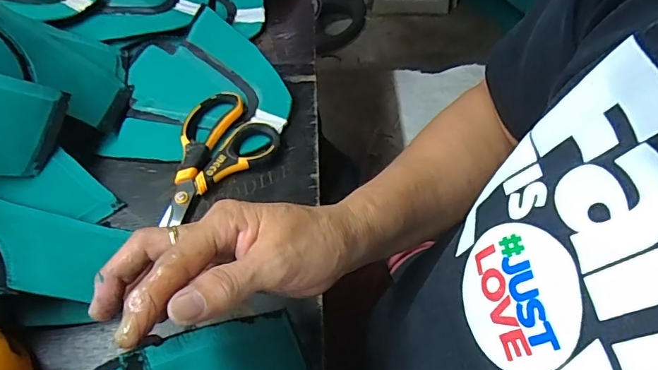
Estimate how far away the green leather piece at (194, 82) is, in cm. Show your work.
Edge pixels: (100, 153), (290, 95)
True size ≈ 20.3 cm
Size in pixels = sqrt((290 - 100)^2 + (153 - 95)^2) = 199 px
Focal length ≈ 460 px
Distance = focal length * true size / size in pixels = 460 * 20.3 / 199 = 46.9 cm
